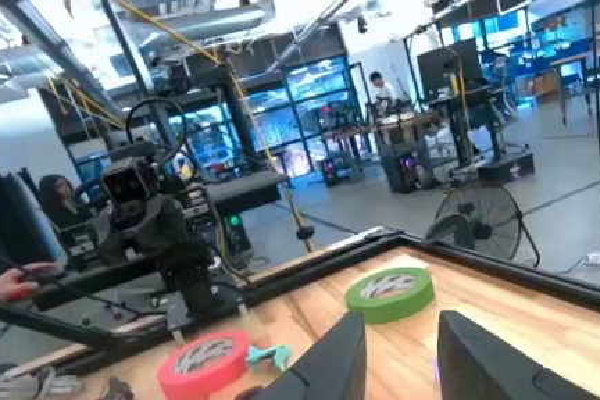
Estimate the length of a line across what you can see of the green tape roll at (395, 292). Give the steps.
Actual span ≈ 11.1 cm
Opposite edges: (348, 309), (430, 282)
Apparent span = √((430 − 348)² + (309 − 282)²) = 86 px
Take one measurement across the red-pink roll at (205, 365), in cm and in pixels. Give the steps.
Actual span ≈ 10.5 cm
Opposite edges: (163, 387), (247, 345)
Apparent span = √((247 − 163)² + (387 − 345)²) = 94 px
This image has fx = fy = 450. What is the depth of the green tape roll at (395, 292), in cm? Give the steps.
Distance from the camera = focal length × actual span ÷ apparent span = 450 × 11.1 ÷ 86 = 58.1 cm
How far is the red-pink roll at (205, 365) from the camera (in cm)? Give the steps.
Distance from the camera = focal length × actual span ÷ apparent span = 450 × 10.5 ÷ 94 = 50.3 cm
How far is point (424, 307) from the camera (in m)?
0.581
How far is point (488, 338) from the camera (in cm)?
8.8
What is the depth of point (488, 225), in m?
2.487
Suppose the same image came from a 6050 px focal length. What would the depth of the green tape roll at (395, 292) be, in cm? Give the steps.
Distance from the camera = focal length × actual span ÷ apparent span = 6050 × 11.1 ÷ 86 = 780.9 cm
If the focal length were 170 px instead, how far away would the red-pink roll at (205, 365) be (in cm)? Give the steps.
Distance from the camera = focal length × actual span ÷ apparent span = 170 × 10.5 ÷ 94 = 19.0 cm
